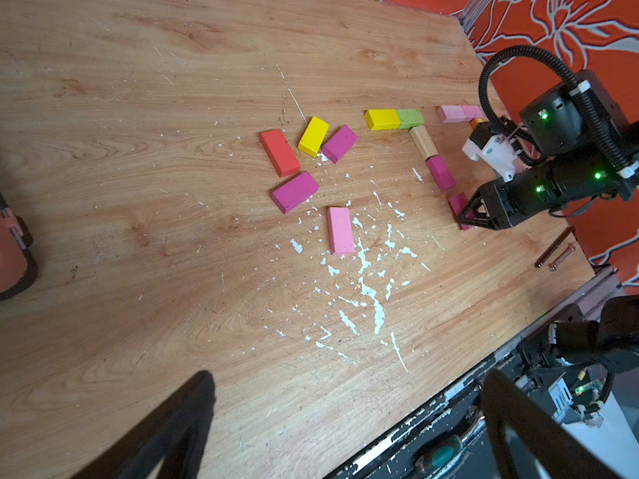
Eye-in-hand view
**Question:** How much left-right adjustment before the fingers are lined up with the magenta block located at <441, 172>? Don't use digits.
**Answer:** right by seventeen centimetres

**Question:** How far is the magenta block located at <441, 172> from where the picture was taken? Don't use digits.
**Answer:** forty-eight centimetres

